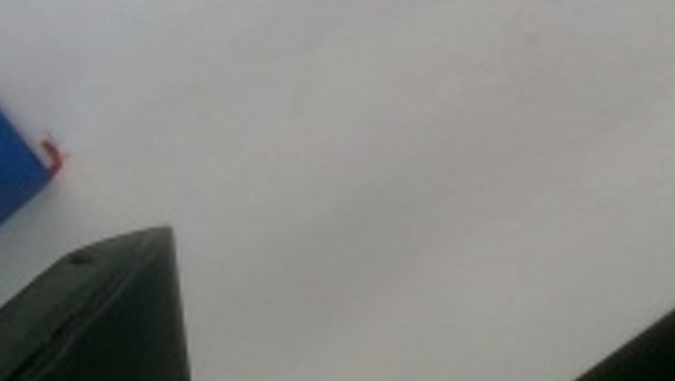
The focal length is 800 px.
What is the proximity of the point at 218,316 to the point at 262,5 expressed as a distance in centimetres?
9.3

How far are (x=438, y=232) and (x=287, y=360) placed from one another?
0.060 meters

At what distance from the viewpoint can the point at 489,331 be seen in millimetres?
234

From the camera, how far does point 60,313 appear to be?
0.078 meters

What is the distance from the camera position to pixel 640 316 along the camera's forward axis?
22.7cm

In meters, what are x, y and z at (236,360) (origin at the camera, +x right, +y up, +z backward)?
(-0.030, -0.052, -0.245)

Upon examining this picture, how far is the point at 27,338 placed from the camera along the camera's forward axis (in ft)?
0.241

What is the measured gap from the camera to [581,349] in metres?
0.230

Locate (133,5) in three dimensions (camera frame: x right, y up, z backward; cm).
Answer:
(-5.8, 5.4, -24.1)

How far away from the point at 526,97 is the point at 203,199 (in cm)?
10.0

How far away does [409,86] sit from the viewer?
9.13 inches

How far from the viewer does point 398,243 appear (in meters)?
0.236

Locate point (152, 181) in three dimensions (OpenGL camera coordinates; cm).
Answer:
(-5.4, 0.2, -24.4)

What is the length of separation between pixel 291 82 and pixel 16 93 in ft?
0.267

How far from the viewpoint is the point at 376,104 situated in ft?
0.766

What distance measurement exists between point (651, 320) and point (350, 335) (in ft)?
0.297

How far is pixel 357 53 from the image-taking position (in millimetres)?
233

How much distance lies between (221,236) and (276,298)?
0.081 ft
